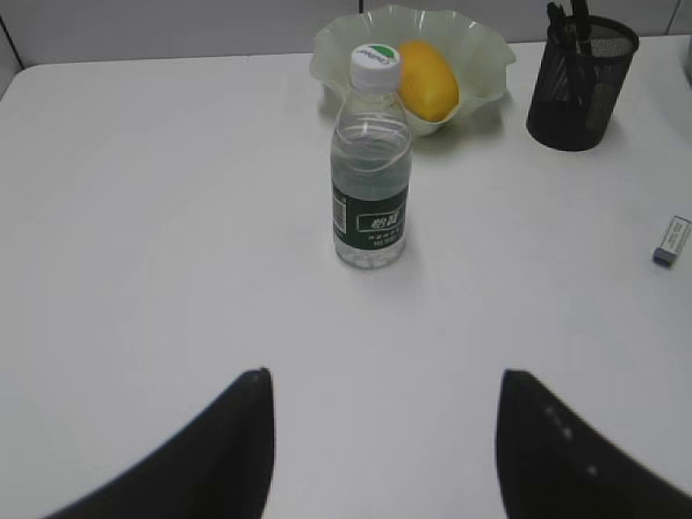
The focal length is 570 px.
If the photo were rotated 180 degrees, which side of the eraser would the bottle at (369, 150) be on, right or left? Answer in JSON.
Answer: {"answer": "right"}
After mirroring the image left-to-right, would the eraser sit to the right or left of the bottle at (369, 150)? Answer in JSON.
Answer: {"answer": "left"}
